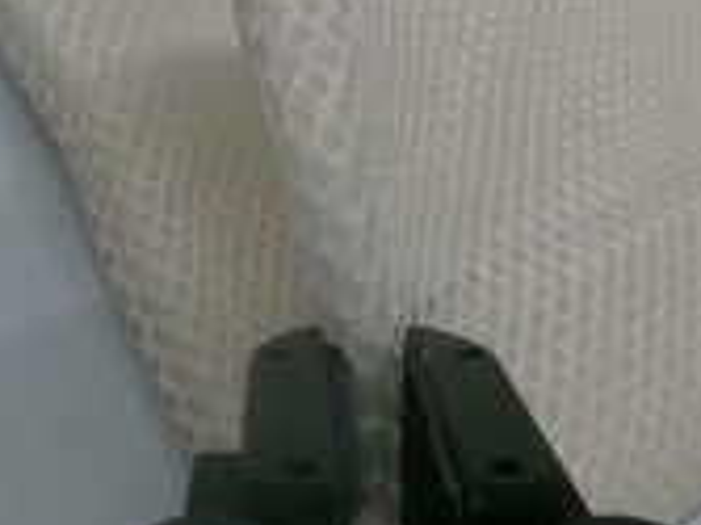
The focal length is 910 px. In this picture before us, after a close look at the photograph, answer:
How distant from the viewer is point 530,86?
0.211 metres

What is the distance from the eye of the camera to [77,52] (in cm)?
15.5

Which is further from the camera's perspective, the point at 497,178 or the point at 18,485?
the point at 497,178

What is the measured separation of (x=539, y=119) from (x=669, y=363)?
6.0cm

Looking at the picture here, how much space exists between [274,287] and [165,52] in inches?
2.01

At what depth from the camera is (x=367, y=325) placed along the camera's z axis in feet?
0.355

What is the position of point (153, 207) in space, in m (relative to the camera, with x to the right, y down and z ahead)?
(-0.030, -0.008, 0.139)

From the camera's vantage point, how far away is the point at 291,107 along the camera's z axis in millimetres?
109

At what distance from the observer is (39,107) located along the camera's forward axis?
15.2 cm

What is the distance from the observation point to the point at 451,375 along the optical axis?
95 millimetres

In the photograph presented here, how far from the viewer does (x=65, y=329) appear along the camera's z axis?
5.46 inches

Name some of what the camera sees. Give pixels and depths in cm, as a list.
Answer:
- cloth (694, 119): 23.1 cm

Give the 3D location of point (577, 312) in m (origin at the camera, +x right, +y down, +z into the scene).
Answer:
(0.043, 0.010, 0.180)

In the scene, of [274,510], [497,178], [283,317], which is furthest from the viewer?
[497,178]

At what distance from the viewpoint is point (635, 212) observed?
20.3cm

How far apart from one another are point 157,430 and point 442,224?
0.073 m

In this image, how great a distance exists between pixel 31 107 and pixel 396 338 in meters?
0.083

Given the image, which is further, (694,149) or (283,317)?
(694,149)
